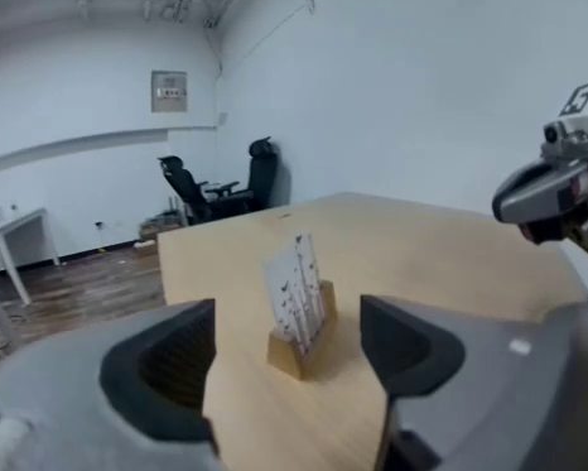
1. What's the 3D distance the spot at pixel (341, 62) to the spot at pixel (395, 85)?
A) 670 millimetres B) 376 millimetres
B)
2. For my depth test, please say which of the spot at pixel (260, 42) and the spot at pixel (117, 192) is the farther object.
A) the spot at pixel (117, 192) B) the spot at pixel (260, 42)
A)
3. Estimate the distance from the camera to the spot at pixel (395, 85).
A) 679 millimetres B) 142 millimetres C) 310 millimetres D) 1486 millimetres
A)
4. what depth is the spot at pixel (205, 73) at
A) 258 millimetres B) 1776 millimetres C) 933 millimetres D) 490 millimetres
B)
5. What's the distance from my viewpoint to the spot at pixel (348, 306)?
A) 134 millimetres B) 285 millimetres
B)
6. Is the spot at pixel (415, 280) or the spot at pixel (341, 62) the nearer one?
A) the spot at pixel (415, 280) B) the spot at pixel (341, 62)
A)
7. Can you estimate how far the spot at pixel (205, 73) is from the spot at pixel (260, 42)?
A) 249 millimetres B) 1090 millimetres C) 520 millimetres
B)
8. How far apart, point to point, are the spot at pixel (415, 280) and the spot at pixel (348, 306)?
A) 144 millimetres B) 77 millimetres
A)
